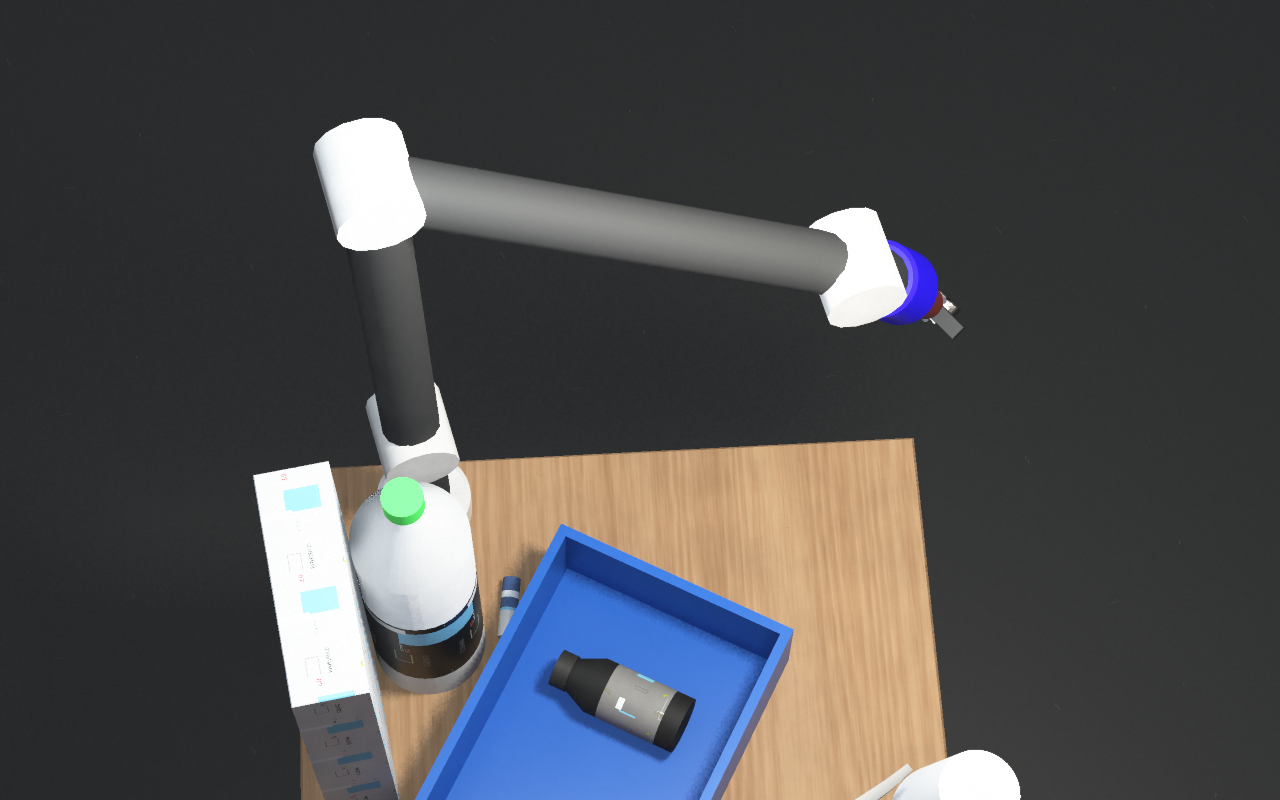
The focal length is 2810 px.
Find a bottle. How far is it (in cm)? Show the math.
Pixel: (624, 698)
Edge pixels: (555, 666), (685, 726)
Size in pixels = sqrt((685 - 555)^2 + (726 - 666)^2) = 143 px
True size: about 11.2 cm
Distance from the camera = focal length * true size / size in pixels = 2810 * 11.2 / 143 = 220.1 cm
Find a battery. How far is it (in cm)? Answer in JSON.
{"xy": [508, 601], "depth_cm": 223.3}
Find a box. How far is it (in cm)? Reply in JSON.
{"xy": [325, 634], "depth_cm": 191.1}
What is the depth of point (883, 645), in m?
2.235
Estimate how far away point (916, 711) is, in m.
2.213
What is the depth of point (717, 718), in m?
2.207
